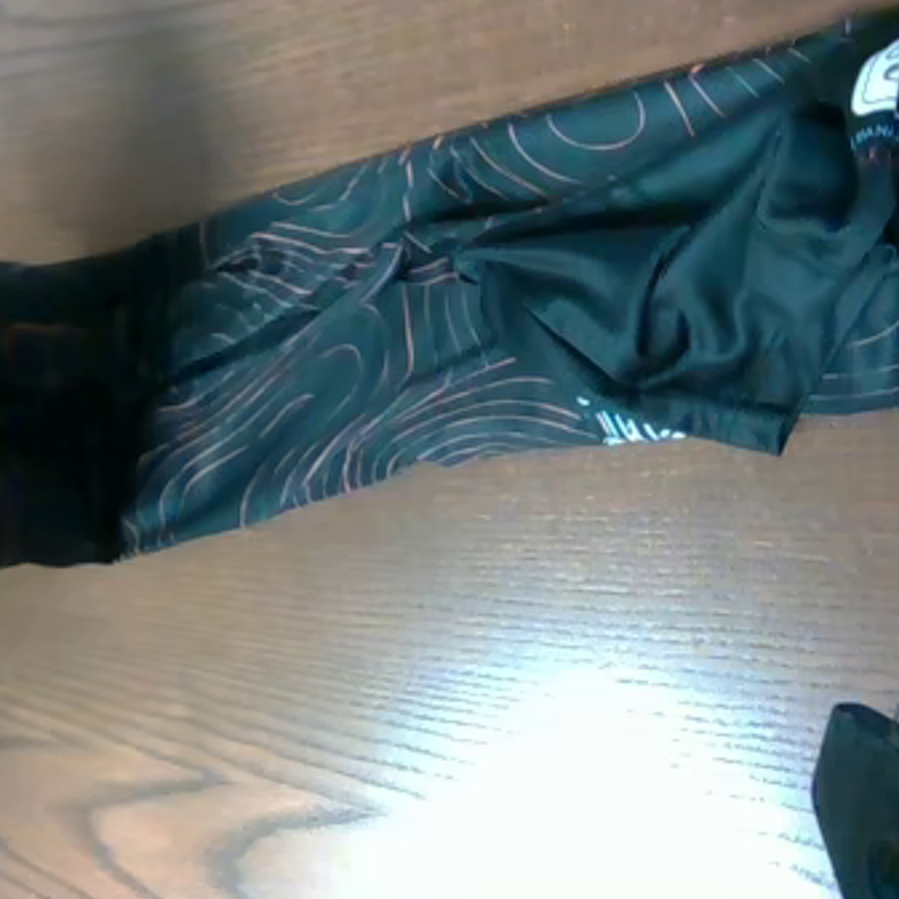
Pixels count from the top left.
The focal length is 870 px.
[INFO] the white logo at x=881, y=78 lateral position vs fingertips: Right by 14.9 cm
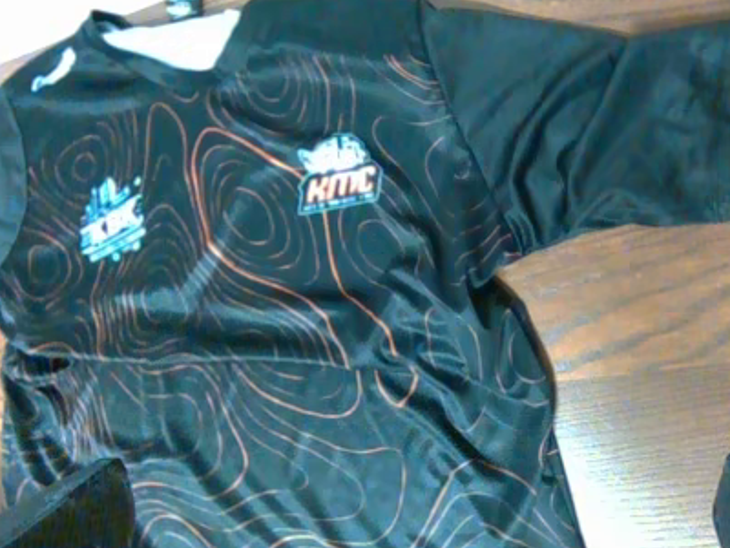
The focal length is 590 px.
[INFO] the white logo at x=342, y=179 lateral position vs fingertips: Left by 6.0 cm
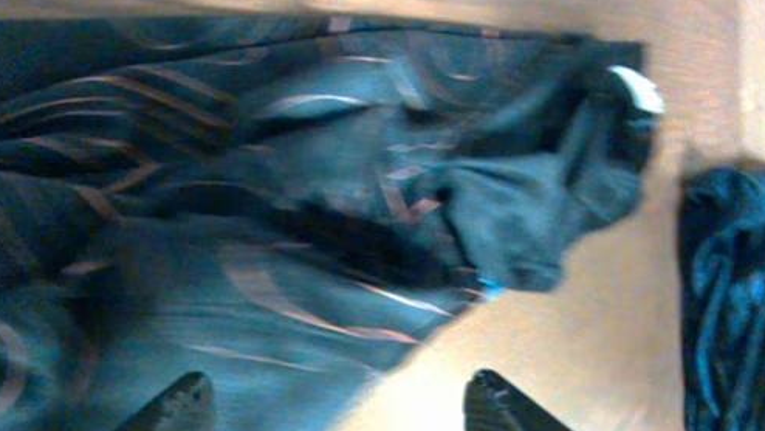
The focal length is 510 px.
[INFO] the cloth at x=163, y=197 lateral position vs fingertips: Left by 4.9 cm
